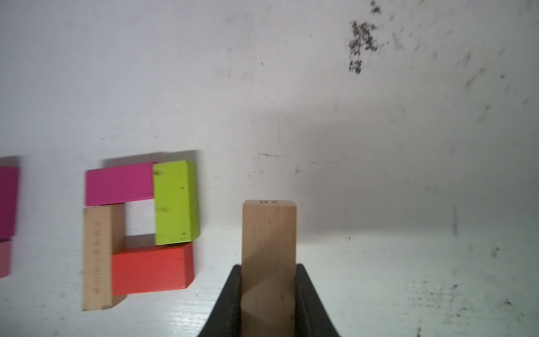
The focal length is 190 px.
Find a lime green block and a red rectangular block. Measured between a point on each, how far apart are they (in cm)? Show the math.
Lime green block: at (175, 176), depth ≈ 15.5 cm
Red rectangular block: at (156, 268), depth ≈ 14.8 cm
Difference across the image ≈ 6.8 cm
Depth difference = 15.5 − 14.8 = 0.7 cm
Straight-line distance = √(difference across the image² + depth difference²) = √(6.8² + 0.7²) = 6.8 cm
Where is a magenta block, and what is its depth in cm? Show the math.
Location: (122, 184)
Edges: (85, 189), (152, 180)
Apparent size = √((152 − 85)² + (189 − 180)²) = 68 px
True size ≈ 5.9 cm
Distance from the camera = focal length × true size ÷ apparent size = 190 × 5.9 ÷ 68 = 16.5 cm
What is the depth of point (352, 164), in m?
0.158
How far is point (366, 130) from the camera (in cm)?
16.1
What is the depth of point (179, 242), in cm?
14.9
